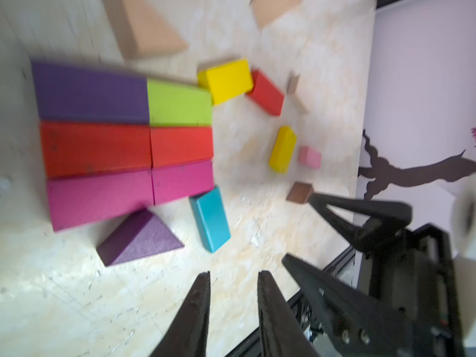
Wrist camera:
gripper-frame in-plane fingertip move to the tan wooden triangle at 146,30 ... left by 5.4 cm, then up by 10.6 cm
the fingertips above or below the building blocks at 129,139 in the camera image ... below
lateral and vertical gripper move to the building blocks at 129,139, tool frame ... left by 7.2 cm, then up by 4.3 cm
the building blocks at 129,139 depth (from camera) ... 14.1 cm
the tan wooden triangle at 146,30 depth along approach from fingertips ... 9.0 cm
